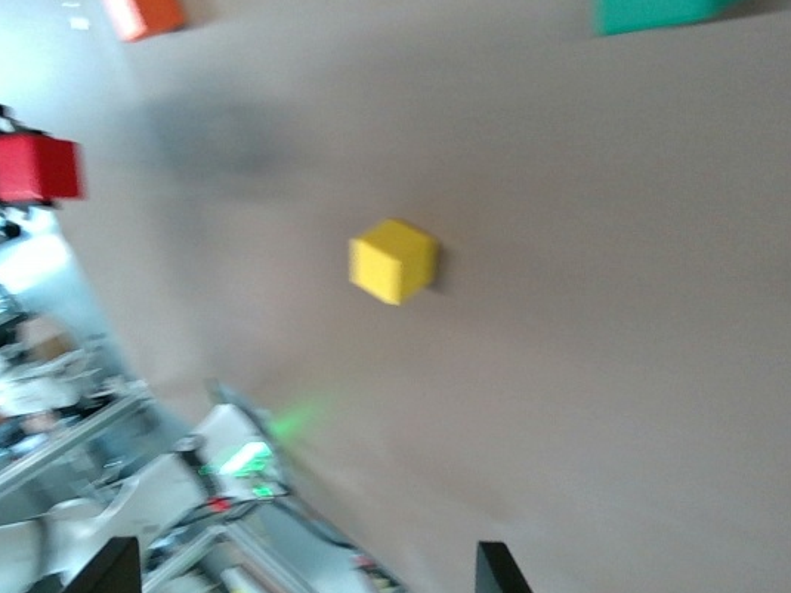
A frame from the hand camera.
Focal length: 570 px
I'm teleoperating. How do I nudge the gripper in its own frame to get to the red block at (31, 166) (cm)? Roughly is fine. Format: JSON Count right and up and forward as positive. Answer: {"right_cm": -25, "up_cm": 17, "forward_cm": 33}
